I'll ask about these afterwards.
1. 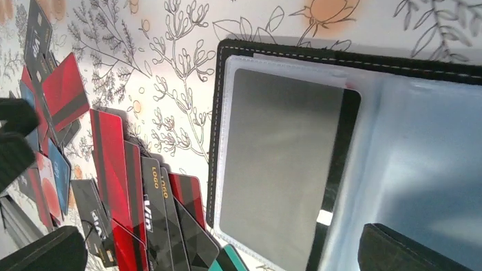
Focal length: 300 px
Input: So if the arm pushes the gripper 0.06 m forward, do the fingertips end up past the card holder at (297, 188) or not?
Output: Yep
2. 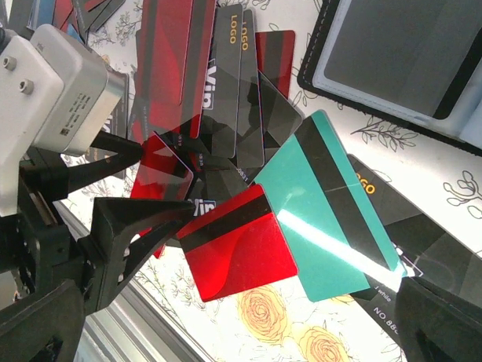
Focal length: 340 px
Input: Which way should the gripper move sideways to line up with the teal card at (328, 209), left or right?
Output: Right
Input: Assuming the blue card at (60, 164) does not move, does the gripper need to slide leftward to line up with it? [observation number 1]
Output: Yep
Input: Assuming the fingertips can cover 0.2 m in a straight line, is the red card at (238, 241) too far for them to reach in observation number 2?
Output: Nope
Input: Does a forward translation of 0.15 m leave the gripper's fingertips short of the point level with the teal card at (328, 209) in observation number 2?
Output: Nope
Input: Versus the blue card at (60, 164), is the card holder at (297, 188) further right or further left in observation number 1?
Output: Right
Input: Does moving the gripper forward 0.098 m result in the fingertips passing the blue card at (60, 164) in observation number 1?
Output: Nope
